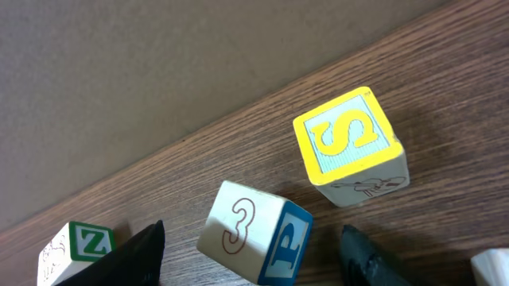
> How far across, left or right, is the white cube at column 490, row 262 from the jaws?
right 2.3 inches
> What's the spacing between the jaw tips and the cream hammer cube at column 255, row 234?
0.4 inches
